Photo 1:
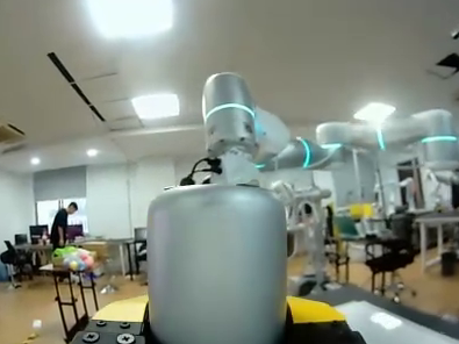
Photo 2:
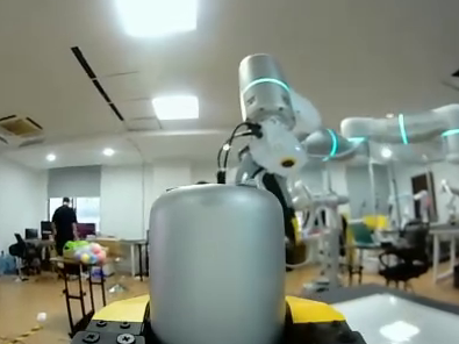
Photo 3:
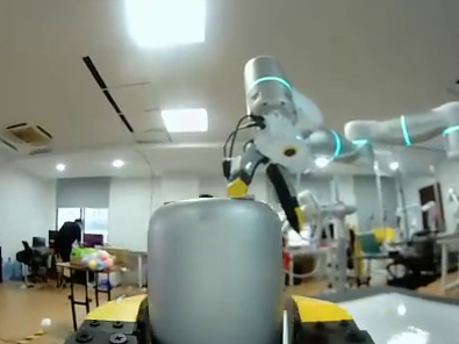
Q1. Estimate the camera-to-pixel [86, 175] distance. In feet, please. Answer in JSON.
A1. {"answer_ft": 15.8}

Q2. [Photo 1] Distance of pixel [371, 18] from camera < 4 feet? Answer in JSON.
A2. {"answer": false}

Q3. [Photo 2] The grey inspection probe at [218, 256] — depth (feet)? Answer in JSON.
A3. {"answer_ft": 0.2}

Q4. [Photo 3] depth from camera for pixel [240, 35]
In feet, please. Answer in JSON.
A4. {"answer_ft": 6.4}

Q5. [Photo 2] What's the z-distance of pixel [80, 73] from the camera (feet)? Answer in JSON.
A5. {"answer_ft": 7.1}

